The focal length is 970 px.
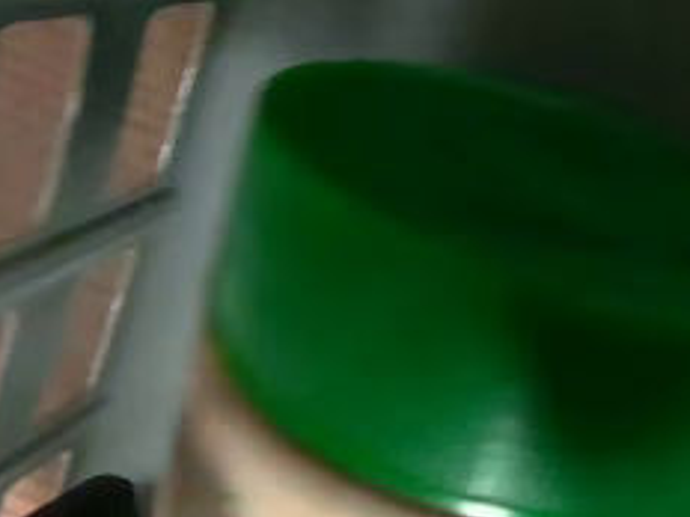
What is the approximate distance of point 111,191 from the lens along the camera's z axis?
0.127 meters

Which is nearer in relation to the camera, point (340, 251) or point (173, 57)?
point (340, 251)

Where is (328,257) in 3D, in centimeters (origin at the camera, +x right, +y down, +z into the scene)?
(-0.1, 0.0, 8.4)

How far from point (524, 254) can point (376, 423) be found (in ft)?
0.063

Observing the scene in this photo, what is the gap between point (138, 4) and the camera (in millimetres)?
111

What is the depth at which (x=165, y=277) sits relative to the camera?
5.89 inches

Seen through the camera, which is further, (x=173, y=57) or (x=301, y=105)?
(x=173, y=57)

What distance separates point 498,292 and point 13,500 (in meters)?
0.097

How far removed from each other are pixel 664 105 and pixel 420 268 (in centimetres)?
6.4

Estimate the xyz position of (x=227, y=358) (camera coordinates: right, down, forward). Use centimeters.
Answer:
(-1.0, 0.9, 9.4)

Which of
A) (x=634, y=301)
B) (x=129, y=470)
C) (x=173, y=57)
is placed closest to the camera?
(x=634, y=301)

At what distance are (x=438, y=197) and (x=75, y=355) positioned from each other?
0.245 ft

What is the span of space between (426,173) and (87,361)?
7.5cm

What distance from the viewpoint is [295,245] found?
0.086 metres

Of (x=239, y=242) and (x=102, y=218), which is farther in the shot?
(x=102, y=218)

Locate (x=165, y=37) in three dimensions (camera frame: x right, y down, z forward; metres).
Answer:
(-0.020, -0.026, 0.119)

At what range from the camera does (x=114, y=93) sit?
116 millimetres

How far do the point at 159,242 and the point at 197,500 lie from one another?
0.178 feet

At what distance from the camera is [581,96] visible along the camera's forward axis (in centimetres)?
13.1

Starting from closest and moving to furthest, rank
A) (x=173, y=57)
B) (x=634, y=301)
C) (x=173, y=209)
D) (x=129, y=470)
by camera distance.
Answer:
(x=634, y=301) → (x=173, y=57) → (x=173, y=209) → (x=129, y=470)

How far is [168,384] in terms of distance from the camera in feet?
0.535

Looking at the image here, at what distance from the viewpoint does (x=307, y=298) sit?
86 mm

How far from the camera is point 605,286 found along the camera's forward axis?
3.06 inches
